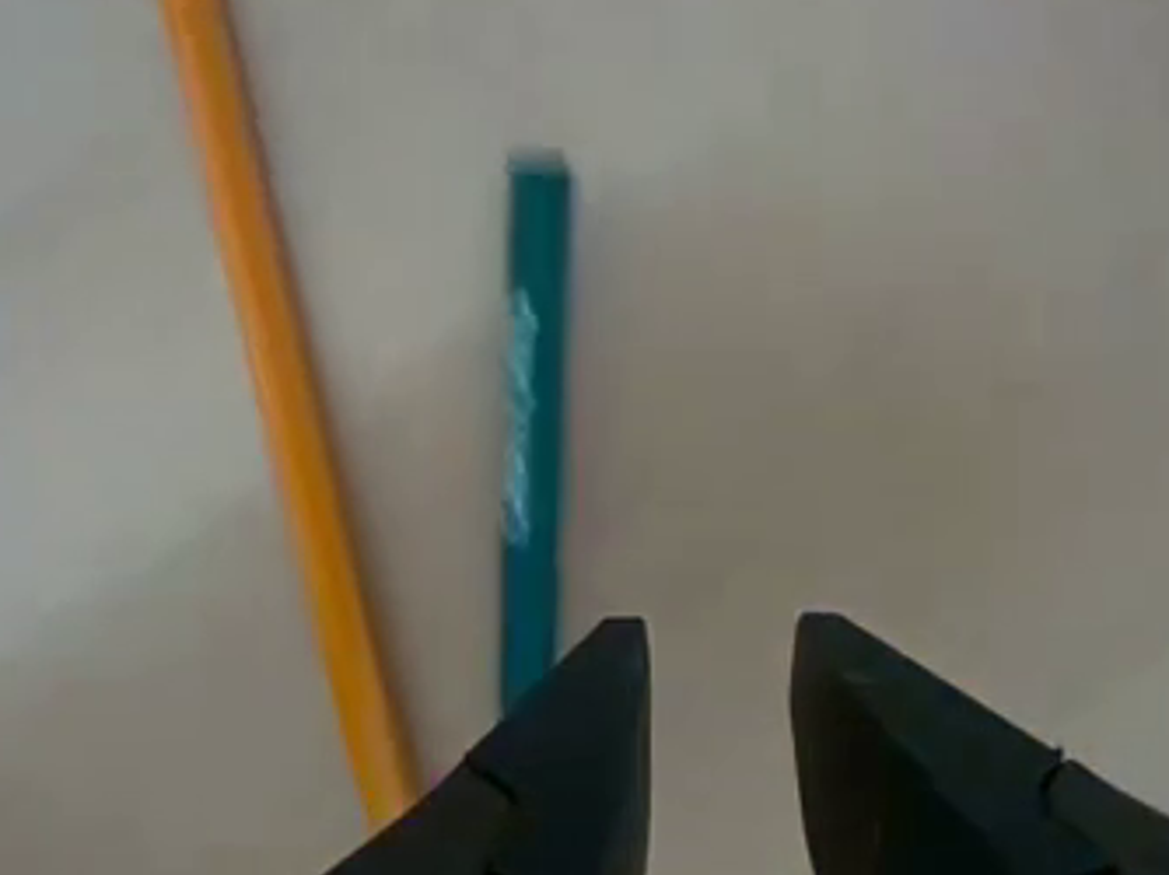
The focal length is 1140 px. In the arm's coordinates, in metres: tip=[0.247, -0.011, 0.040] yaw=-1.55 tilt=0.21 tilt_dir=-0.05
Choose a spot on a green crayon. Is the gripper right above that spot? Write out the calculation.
Green crayon: at (533, 435)
Where the gripper would land: (675, 565)
Offset right in the picture: about -0.020 m
Offset up in the picture: about 0.018 m
Picture right, in the arm's axes = (cos(yaw), sin(yaw)) = (cos(-1.55), sin(-1.55)) = (0.021, -1.000)
Picture up, in the arm's axes = (-sin(yaw), cos(yaw)) = (1.000, 0.021)
Move = offset right * picture right + offset up * picture up = -0.020 * (0.021, -1.000) + 0.018 * (1.000, 0.021) = (0.018, 0.020) m
New position = tip + move = (0.247, -0.011) + (0.018, 0.020) = (0.265, 0.009) m
Length of the move = sqrt(0.018^2 + 0.020^2) = 0.027 m
Lined up (within 0.02 m)? 0.027 >= 0.02, so no
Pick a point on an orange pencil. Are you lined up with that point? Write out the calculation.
Orange pencil: at (267, 334)
Where the gripper would land: (675, 565)
Offset right in the picture: about -0.055 m
Offset up in the picture: about 0.032 m
Picture right, in the arm's axes = (cos(yaw), sin(yaw)) = (cos(-1.55), sin(-1.55)) = (0.021, -1.000)
Picture up, in the arm's axes = (-sin(yaw), cos(yaw)) = (1.000, 0.021)
Move = offset right * picture right + offset up * picture up = -0.055 * (0.021, -1.000) + 0.032 * (1.000, 0.021) = (0.031, 0.056) m
New position = tip + move = (0.247, -0.011) + (0.031, 0.056) = (0.278, 0.045) m
Length of the move = sqrt(0.031^2 + 0.056^2) = 0.064 m
Lined up (within 0.02 m)? 0.064 >= 0.02, so no
